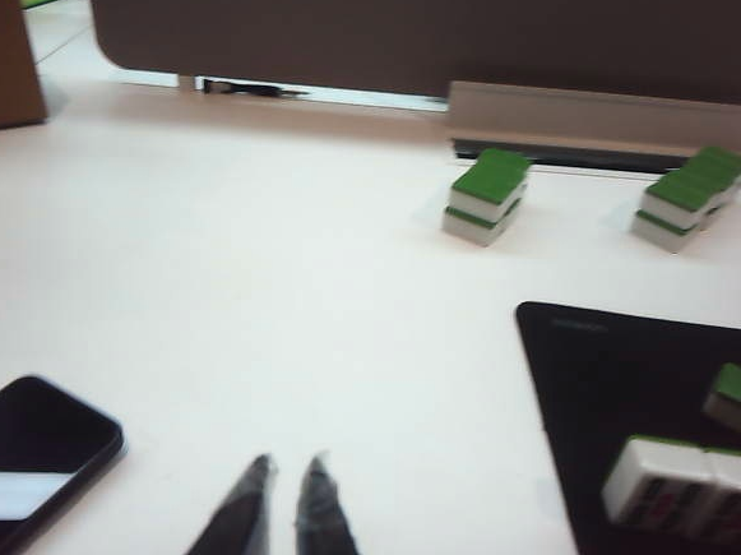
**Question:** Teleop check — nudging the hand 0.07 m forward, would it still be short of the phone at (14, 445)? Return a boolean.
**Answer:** True

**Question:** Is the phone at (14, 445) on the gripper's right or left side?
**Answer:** Left.

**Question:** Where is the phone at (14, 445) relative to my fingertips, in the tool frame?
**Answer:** 0.148 m to the left, 0.135 m down, 0.130 m forward.

